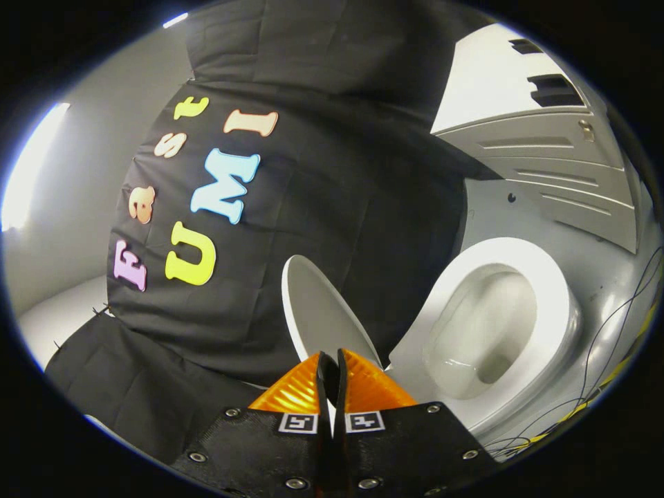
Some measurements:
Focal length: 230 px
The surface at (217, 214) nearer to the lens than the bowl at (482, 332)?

No

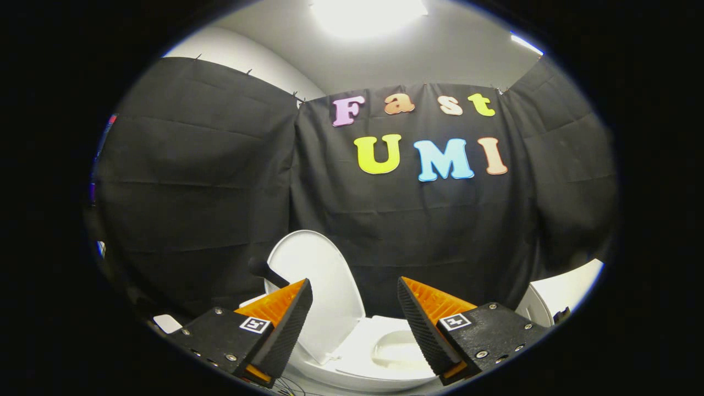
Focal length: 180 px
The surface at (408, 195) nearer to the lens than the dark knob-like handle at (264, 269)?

No

